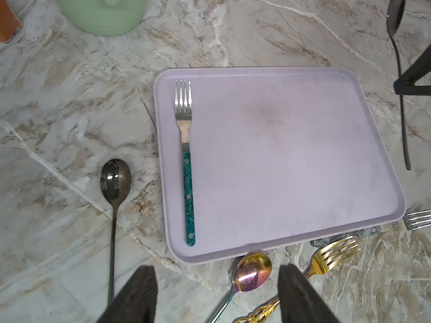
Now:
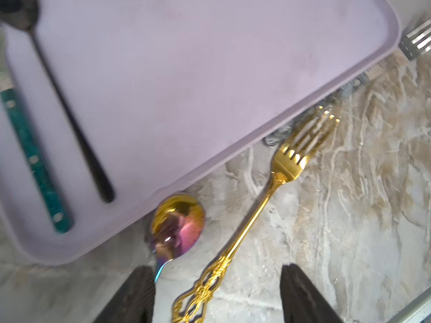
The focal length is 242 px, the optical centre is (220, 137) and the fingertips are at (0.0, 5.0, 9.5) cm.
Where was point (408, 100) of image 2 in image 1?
[402, 254]
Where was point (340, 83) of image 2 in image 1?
[364, 226]
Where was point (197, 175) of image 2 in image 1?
[268, 246]
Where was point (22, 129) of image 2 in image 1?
[187, 177]
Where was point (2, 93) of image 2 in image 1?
[184, 153]
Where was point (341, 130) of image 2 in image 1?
[358, 255]
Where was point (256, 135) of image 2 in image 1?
[308, 237]
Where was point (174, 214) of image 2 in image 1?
[253, 263]
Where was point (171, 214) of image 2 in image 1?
[254, 262]
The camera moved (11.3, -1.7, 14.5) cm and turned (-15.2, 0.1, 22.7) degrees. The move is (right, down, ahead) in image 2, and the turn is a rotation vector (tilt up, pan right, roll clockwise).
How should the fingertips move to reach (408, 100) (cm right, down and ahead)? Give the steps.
Match in image 1: (402, 254)
Lens distortion: small, but non-square pixels can throw off triangulation
Depth ≈ 23.9 cm
Right of the camera ≈ 18.6 cm
Down from the camera ≈ -3.5 cm
Offset = (right, down, depth) − fingertips = (18.6, -3.5, 23.9) − (0.0, 5.0, 9.5) = (18.6, -8.5, 14.4) cm
Between the fingers? no
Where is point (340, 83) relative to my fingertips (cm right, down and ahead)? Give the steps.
Match in image 1: (364, 226)
Lens distortion: small, but non-square pixels can throw off triangulation
Depth ≈ 22.4 cm
Right of the camera ≈ 11.1 cm
Down from the camera ≈ -4.8 cm
Offset = (right, down, depth) − fingertips = (11.1, -4.8, 22.4) − (0.0, 5.0, 9.5) = (11.1, -9.8, 12.9) cm
Between the fingers? no
